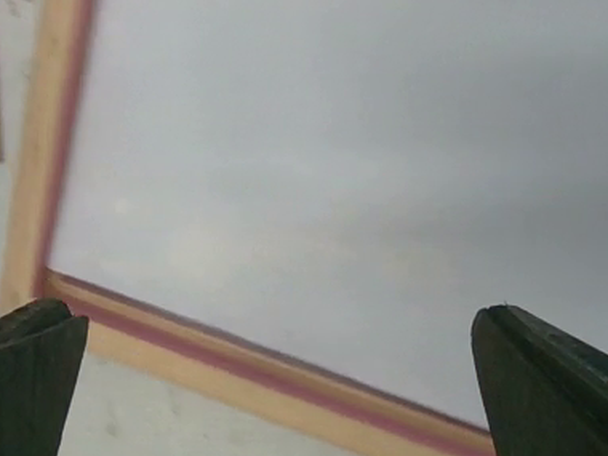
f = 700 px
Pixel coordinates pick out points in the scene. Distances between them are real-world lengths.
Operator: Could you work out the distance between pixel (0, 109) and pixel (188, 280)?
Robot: approx 10.8 centimeters
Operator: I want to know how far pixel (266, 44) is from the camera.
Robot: It's about 26.1 centimeters away.
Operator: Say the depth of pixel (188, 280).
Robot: Pixel (188, 280) sits about 29.4 centimeters away.
